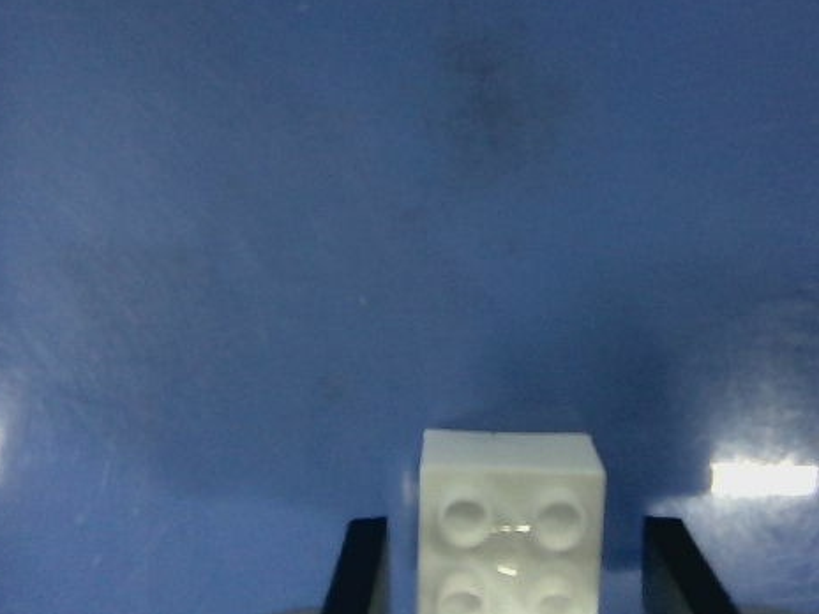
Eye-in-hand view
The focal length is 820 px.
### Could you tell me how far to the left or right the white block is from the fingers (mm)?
left: 3 mm

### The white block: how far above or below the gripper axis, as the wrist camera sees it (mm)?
up: 17 mm

